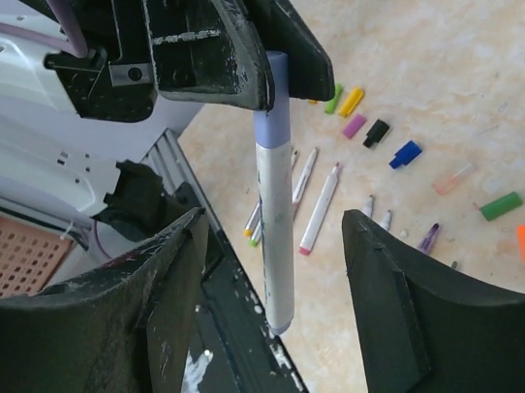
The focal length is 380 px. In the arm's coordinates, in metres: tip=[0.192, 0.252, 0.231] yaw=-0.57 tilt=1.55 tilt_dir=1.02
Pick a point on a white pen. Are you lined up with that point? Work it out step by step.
White pen: at (277, 228)
Going straight down, the gripper lands at: (461, 332)
Gap right in the image ~ 0.004 m
Gap up in the image ~ -0.010 m (as if seen from straight overhead; perspective puts the point's pixel above the landing spot)
Image right, in the arm's axes = (cos(yaw), sin(yaw)) = (cos(-0.57), sin(-0.57)) = (0.842, -0.540)
Image up, in the arm's axes = (-sin(yaw), cos(yaw)) = (0.540, 0.842)
Move = gap right * image right + gap up * image up = 0.004 * (0.842, -0.540) + (-0.010) * (0.540, 0.842) = (-0.002, -0.011) m
Goal = tip + move = (0.192, 0.252) + (-0.002, -0.011) = (0.190, 0.241) m
Length of the move = sqrt((-0.002)**2 + (-0.011)**2) = 0.011 m
Lined up (within 0.02 m)? 0.011 < 0.02, so yes
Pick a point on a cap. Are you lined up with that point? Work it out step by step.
Cap: at (274, 128)
Going straight down, the gripper lands at: (461, 332)
Gap right in the image ~ 0.025 m (as if seen from straight overhead; perspective puts the point's pixel left of the landing spot)
Gap up in the image ~ 0.008 m
Image right, in the arm's axes = (cos(yaw), sin(yaw)) = (cos(-0.57), sin(-0.57)) = (0.842, -0.540)
Image up, in the arm's axes = (-sin(yaw), cos(yaw)) = (0.540, 0.842)
Move = gap right * image right + gap up * image up = 0.025 * (0.842, -0.540) + 0.008 * (0.540, 0.842) = (0.025, -0.007) m
Goal = tip + move = (0.192, 0.252) + (0.025, -0.007) = (0.217, 0.245) m
Length of the move = sqrt(0.025**2 + (-0.007)**2) = 0.026 m
Lined up (within 0.02 m)? 0.026 >= 0.02, so no
